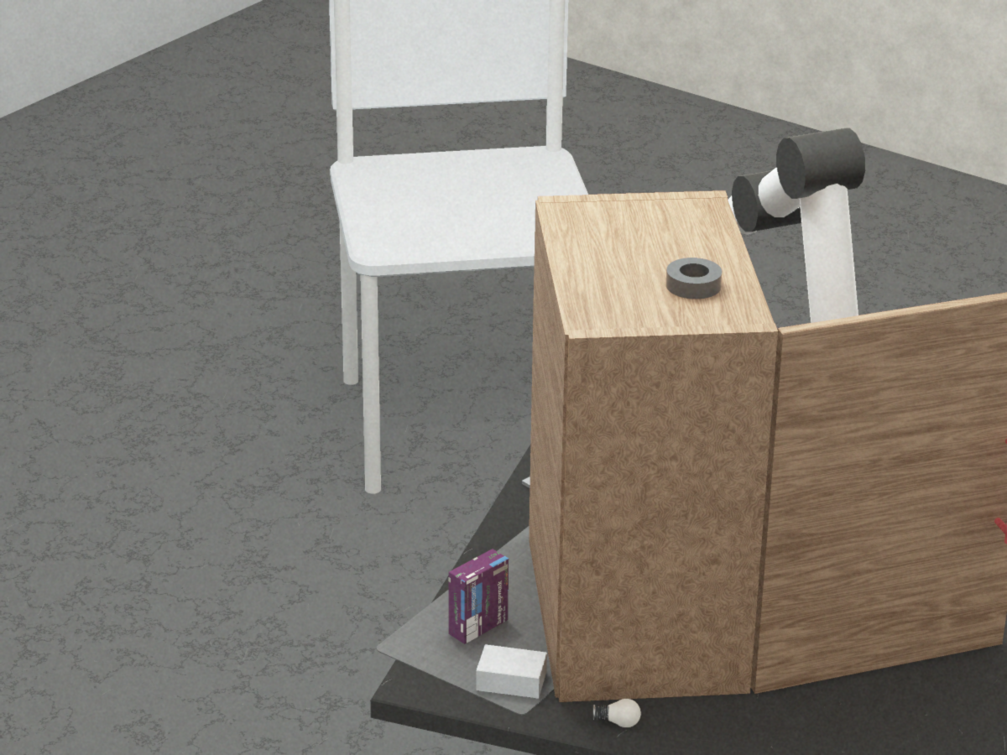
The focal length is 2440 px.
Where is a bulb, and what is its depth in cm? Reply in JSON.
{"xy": [619, 712], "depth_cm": 271.1}
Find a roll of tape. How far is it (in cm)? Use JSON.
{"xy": [693, 278], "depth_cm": 260.2}
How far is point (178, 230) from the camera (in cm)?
515.6
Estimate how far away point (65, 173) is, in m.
5.389
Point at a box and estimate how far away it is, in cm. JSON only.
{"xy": [478, 596], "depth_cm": 283.8}
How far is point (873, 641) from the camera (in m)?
2.794
